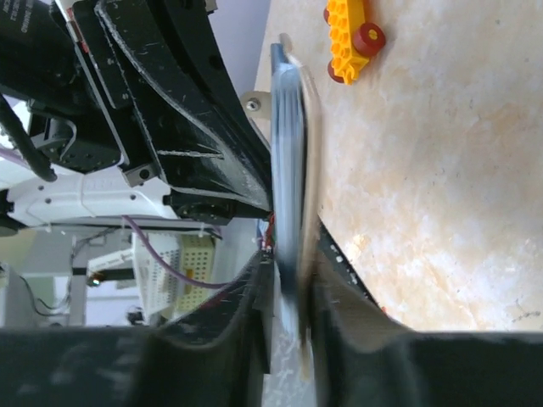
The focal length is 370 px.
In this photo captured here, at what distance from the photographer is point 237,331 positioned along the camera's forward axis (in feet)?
0.225

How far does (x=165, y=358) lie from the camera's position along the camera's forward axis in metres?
0.035

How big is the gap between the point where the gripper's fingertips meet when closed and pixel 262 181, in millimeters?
41

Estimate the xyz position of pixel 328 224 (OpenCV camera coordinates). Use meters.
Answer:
(0.064, 0.023, 0.403)

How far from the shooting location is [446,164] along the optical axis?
245mm

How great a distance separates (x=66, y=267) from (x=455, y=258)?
81.1 centimetres

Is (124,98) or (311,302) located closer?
(311,302)

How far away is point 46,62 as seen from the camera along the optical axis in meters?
0.237

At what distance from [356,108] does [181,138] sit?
0.210 m

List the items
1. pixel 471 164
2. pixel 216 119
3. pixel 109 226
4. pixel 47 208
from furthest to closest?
pixel 109 226, pixel 47 208, pixel 471 164, pixel 216 119

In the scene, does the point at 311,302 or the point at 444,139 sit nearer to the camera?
the point at 311,302

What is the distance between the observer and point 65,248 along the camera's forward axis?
2.678 ft

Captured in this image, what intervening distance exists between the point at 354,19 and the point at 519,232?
23.9 cm

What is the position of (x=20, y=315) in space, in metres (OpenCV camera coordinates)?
(-0.429, 0.193, 0.657)

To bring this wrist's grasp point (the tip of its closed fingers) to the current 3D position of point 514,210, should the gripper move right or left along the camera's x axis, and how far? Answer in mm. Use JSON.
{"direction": "right", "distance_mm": 130}

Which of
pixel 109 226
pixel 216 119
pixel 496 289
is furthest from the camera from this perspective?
pixel 109 226

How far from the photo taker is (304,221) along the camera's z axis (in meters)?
0.111

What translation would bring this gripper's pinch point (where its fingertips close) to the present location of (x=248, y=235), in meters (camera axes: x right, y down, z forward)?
(-0.049, 0.037, 0.531)

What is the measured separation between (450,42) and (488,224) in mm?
130

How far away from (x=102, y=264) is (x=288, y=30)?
1.194 meters

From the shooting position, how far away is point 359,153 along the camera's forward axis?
0.352 m

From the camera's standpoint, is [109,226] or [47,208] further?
[109,226]

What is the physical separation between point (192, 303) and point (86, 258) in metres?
0.284

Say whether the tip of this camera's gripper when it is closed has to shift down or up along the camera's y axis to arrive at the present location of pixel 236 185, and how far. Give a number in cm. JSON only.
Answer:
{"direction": "up", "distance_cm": 3.1}

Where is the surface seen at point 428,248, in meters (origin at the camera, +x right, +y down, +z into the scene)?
(0.114, 0.033, 0.259)

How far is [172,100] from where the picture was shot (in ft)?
0.590

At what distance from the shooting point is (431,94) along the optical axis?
26.3 cm
